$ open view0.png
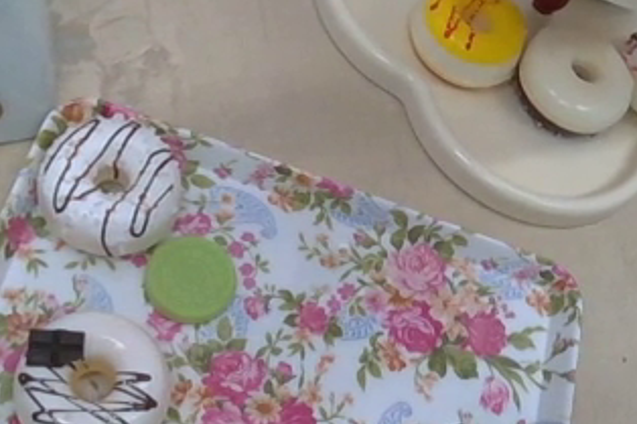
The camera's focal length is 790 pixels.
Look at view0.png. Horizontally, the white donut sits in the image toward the left.
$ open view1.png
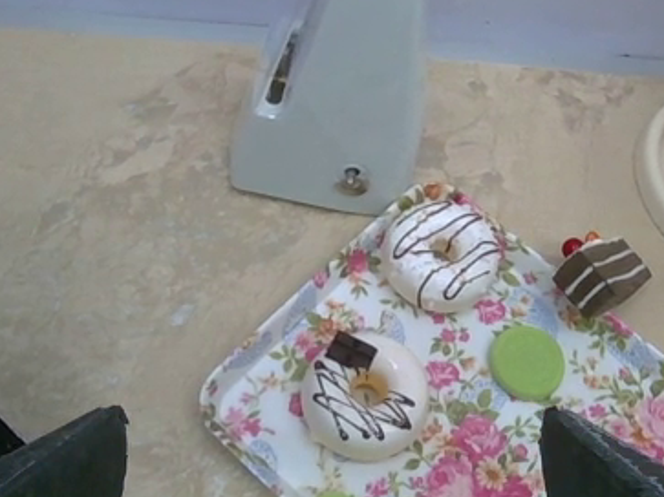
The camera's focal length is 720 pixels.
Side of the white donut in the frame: right.
